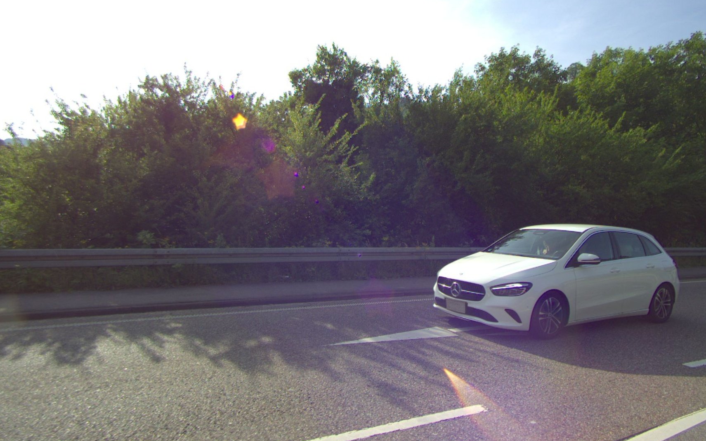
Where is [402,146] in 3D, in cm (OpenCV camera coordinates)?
(156, -223, 1292)

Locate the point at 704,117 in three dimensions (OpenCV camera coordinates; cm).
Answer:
(1886, -531, 2262)

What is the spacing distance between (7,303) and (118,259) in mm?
1884

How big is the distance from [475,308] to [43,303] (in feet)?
22.8

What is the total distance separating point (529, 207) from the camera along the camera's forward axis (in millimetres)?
13811

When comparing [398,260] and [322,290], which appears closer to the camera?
[322,290]

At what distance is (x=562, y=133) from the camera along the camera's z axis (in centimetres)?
1658

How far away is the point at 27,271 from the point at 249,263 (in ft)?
13.1

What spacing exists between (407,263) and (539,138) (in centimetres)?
1113

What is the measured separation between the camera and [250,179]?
1154 centimetres

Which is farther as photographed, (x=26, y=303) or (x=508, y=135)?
(x=508, y=135)

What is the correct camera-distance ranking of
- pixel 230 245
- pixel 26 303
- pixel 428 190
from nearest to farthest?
pixel 26 303
pixel 230 245
pixel 428 190

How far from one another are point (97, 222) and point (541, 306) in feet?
32.8

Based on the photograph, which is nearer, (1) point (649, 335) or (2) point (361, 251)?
(1) point (649, 335)

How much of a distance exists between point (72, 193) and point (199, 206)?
274cm

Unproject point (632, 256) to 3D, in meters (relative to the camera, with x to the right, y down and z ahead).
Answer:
(4.37, 0.55, 6.51)

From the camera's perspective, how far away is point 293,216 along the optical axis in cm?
1019

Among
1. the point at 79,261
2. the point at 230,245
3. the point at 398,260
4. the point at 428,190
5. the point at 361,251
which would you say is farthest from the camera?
the point at 428,190

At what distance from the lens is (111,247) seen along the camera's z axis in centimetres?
742

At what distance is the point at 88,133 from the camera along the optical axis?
351 inches

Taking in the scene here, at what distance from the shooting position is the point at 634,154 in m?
15.8

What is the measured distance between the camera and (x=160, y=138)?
9868 millimetres

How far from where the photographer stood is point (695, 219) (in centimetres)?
2002
